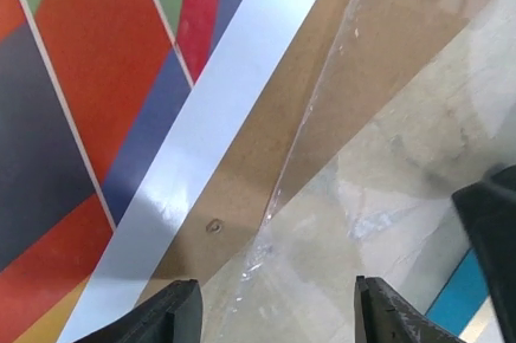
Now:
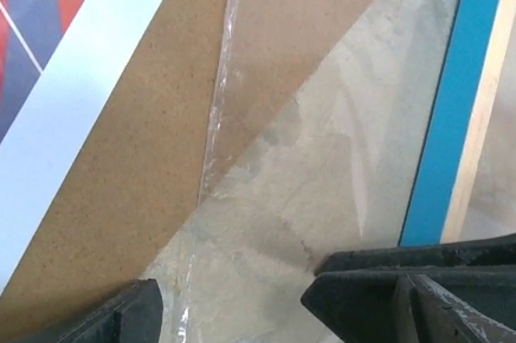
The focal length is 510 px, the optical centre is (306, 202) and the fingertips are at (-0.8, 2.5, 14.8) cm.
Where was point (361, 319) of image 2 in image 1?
[499, 238]
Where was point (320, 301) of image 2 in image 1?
[467, 205]
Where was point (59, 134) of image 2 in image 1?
[267, 35]
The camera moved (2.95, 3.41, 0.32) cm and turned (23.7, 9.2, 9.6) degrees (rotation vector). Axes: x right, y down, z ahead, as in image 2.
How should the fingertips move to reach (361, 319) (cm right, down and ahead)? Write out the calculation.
In image 1: (499, 238)
Lens distortion: small
With the camera's turn undone = (499, 238) rotated by (-23.7, -9.2, -9.6) degrees = (447, 432)
Disparity in y = 432 - 319 = 113 px
Pixels from centre = 432 - 202 = 230 px
Depth = (focal length * move down - pixels from centre * move ahead) / disparity = (510 * 3.41 - 230 * 0.32) / 113 = (1739.1 - 73.6) / 113 = 1665.5 / 113 = 14.7 cm
Right of the camera = (x - centre x) * depth / focal length = (361 - 306) * 14.7 / 510 = 1.6 cm
Down from the camera = (y - centre y) * depth / focal length = (319 - 202) * 14.7 / 510 = 3.4 cm
From the fingertips = (right, down, depth) - fingertips = (1.6, 3.4, 14.7) - (-0.8, 2.5, 14.8) = (2.4, 0.9, -0.1) cm
Between the fingers? maybe
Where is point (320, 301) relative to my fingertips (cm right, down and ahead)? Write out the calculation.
In image 1: (467, 205)
Lens distortion: small
With the camera's turn undone = (467, 205) rotated by (-23.7, -9.2, -9.6) degrees = (406, 402)
Disparity in y = 402 - 301 = 101 px
Pixels from centre = 402 - 202 = 200 px
Depth = (focal length * move down - pixels from centre * move ahead) / disparity = (510 * 3.41 - 200 * 0.32) / 101 = (1739.1 - 64) / 101 = 1675.1 / 101 = 16.6 cm
Right of the camera = (x - centre x) * depth / focal length = (320 - 306) * 16.6 / 510 = 0.5 cm
Down from the camera = (y - centre y) * depth / focal length = (301 - 202) * 16.6 / 510 = 3.2 cm
From the fingertips = (right, down, depth) - fingertips = (0.5, 3.2, 16.6) - (-0.8, 2.5, 14.8) = (1.3, 0.7, 1.8) cm
Between the fingers? maybe
